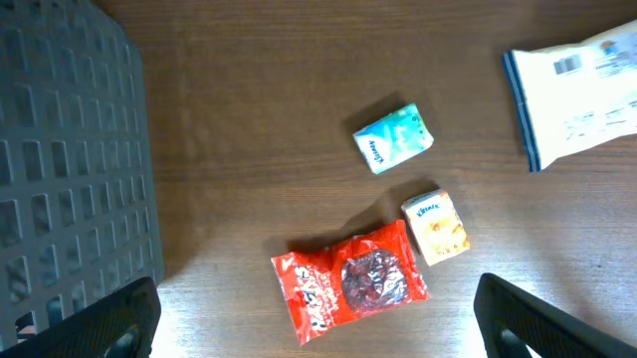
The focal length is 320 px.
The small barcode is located 0.39 m from the end effector's fingertips.
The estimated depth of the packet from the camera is 0.34 m.
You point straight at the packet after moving 0.28 m to the right and 0.01 m up.
